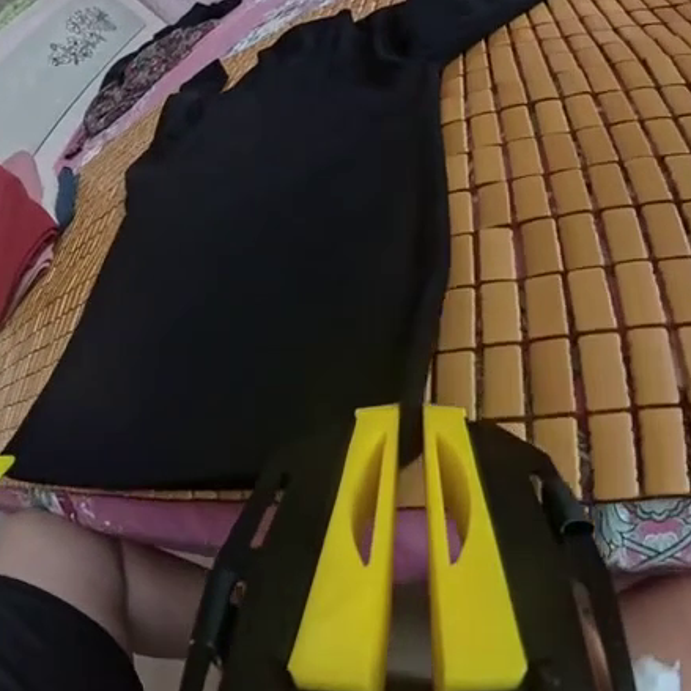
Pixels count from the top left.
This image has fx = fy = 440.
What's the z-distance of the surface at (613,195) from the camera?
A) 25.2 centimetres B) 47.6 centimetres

A

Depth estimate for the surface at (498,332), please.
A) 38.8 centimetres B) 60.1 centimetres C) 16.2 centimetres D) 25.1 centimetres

D

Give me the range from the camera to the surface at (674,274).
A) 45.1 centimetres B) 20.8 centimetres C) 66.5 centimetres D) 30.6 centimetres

B

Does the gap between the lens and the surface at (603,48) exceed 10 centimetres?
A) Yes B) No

A

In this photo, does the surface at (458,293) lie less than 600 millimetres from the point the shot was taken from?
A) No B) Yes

B

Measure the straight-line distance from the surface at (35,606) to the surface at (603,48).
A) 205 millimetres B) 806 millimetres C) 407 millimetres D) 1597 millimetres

B

